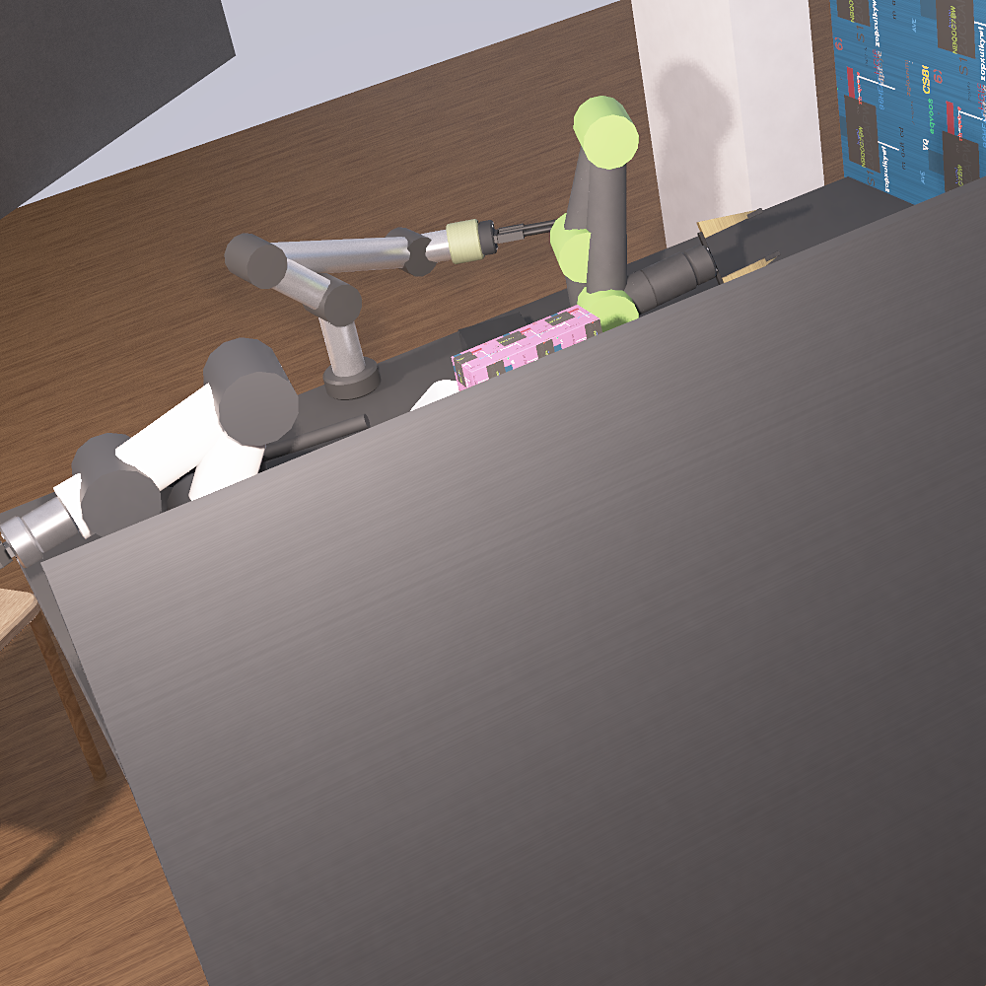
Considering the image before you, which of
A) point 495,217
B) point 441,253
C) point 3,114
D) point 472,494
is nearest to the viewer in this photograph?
point 472,494

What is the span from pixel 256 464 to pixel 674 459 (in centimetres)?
57.8

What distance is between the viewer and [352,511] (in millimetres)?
1809

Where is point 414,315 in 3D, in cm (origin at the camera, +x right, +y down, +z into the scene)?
(-23.6, -53.6, 514.8)

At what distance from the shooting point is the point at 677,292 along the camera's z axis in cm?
262.8

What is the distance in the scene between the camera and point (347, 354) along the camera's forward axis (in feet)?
9.00

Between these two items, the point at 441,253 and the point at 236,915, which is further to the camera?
the point at 441,253

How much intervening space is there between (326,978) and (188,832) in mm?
311

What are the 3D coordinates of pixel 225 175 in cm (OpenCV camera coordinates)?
(-101.4, -120.4, 647.6)

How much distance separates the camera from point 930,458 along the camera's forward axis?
2165mm

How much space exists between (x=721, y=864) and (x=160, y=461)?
920mm

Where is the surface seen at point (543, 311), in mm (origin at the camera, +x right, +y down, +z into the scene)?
(86, -309, 2908)

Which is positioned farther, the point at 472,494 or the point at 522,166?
the point at 522,166

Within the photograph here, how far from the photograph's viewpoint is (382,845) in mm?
2022

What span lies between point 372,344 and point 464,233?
214.7 centimetres

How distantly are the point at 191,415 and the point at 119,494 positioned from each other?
14.1cm

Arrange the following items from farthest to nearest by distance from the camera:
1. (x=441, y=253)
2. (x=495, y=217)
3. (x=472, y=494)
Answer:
(x=495, y=217)
(x=441, y=253)
(x=472, y=494)

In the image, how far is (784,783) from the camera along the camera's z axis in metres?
2.30

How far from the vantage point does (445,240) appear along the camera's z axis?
2919 millimetres

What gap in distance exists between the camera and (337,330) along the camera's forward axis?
271.8cm

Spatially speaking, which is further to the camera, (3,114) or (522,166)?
(3,114)

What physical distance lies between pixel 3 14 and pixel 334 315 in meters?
4.36

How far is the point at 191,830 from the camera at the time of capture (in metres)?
1.89
